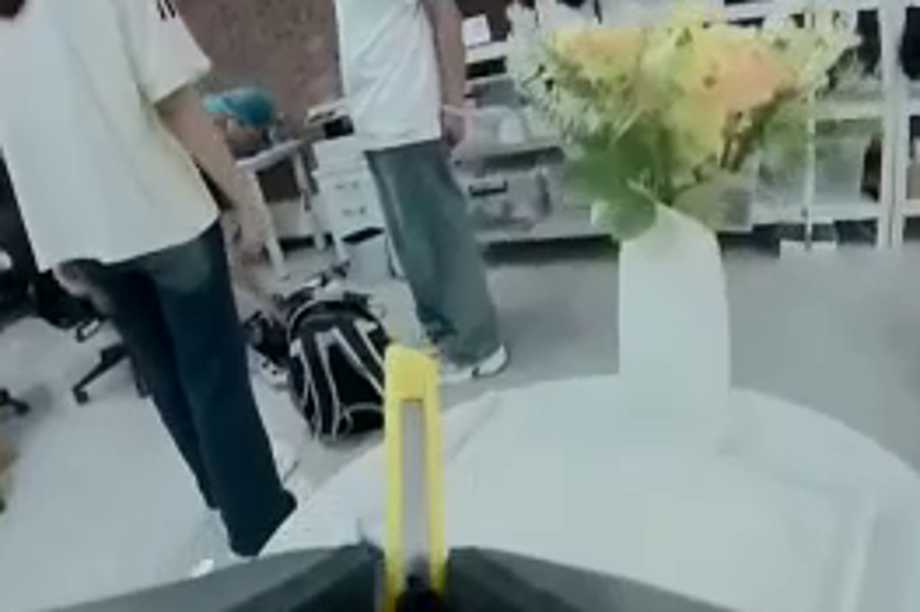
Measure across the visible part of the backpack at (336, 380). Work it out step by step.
Real size ~ 41.6 cm
Edge pixels: (330, 291), (341, 434)
Apparent size = sqrt((341 - 330)**2 + (434 - 291)**2) = 143 px
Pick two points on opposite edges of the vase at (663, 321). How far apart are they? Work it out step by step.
Real size ~ 6.6 cm
Edge pixels: (620, 321), (725, 321)
Apparent size = 725 - 620 = 105 px
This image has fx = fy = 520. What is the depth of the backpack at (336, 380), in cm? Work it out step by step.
Distance = focal length * real size / apparent size = 520 * 41.6 / 143 = 151.3 cm
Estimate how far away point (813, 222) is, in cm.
180.2
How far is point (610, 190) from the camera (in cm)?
26.5
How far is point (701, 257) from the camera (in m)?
0.281
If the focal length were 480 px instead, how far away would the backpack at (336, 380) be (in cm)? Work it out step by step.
Distance = focal length * real size / apparent size = 480 * 41.6 / 143 = 139.6 cm
